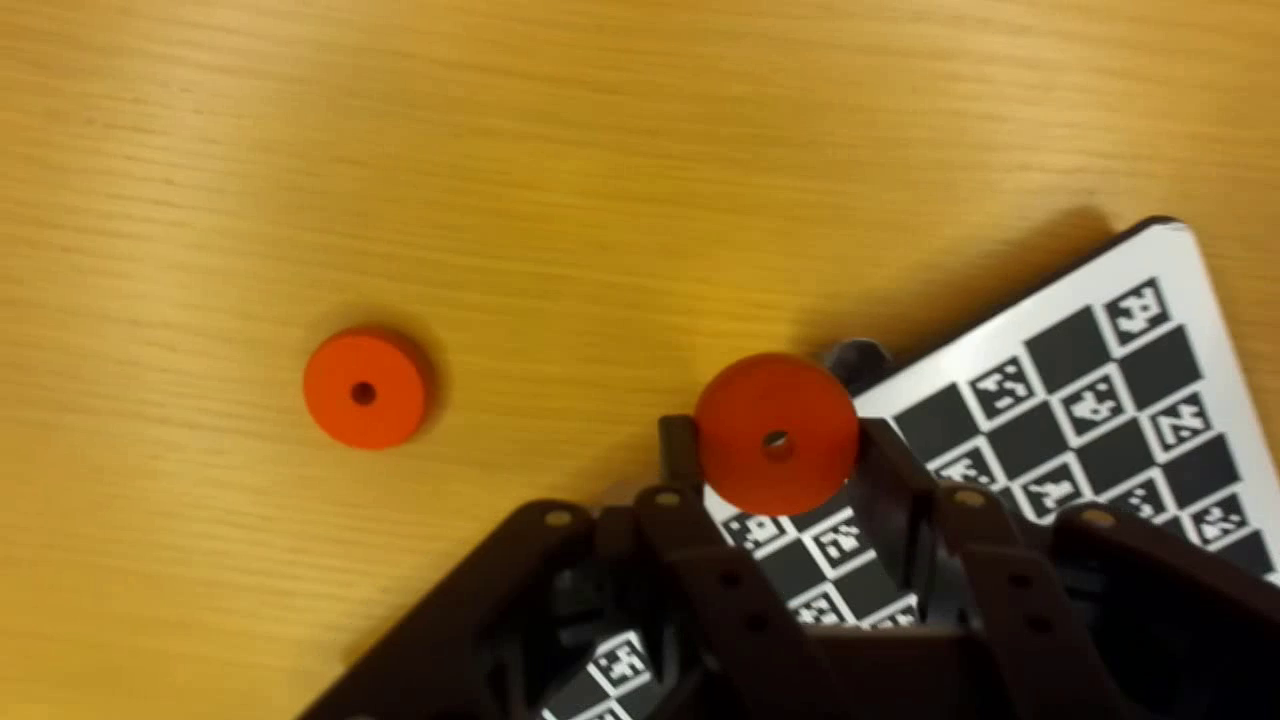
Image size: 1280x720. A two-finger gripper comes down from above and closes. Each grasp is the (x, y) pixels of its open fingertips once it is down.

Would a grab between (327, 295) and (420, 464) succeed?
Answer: Yes

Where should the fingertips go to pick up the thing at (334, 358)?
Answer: [[299, 312], [446, 447]]

